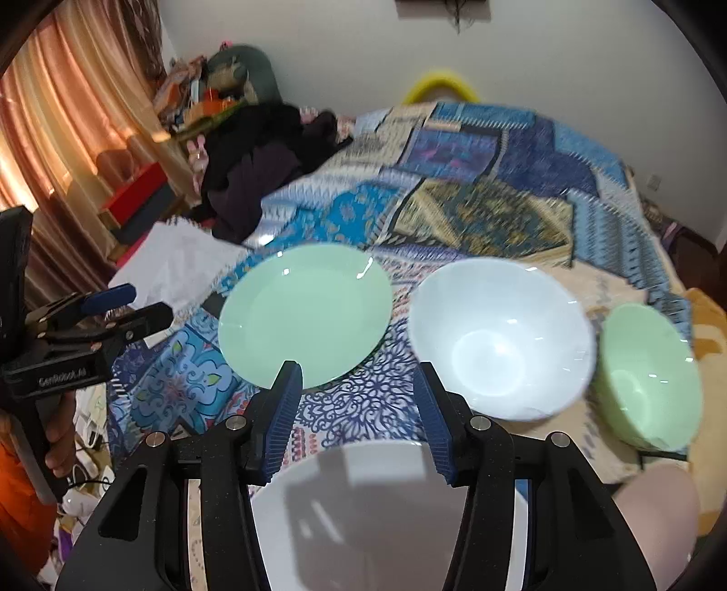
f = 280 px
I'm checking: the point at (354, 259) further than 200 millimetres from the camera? Yep
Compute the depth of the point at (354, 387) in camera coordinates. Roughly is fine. Approx. 215 millimetres
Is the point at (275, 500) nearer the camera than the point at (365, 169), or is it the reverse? The point at (275, 500)
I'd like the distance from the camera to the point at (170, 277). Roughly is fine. Approx. 574 millimetres
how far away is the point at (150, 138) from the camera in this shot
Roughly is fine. Approx. 1042 millimetres
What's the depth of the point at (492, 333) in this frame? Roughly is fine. Approx. 217 millimetres
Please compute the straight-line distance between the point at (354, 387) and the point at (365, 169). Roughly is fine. Approx. 391 millimetres
